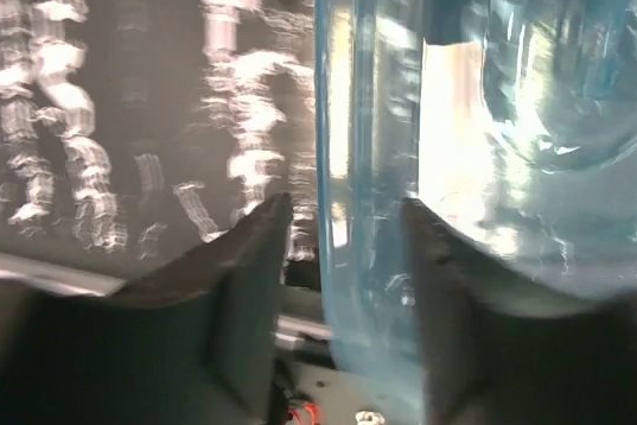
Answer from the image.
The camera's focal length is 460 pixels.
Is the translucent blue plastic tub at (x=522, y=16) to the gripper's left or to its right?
right

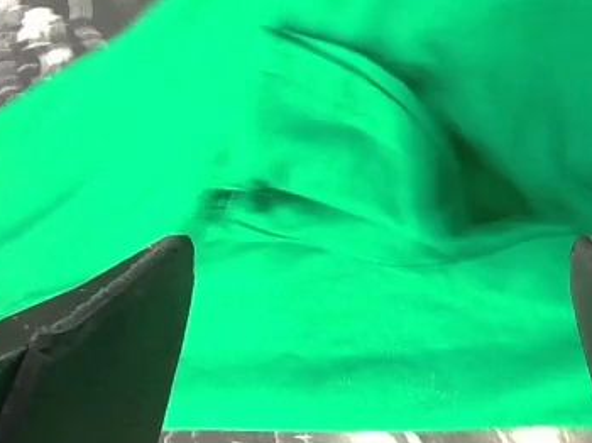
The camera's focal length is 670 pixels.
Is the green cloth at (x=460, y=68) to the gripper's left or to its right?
right

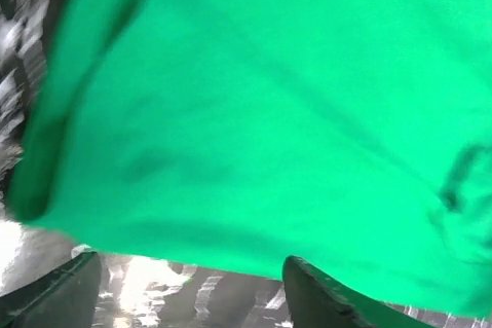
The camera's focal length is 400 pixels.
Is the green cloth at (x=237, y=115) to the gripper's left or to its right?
right

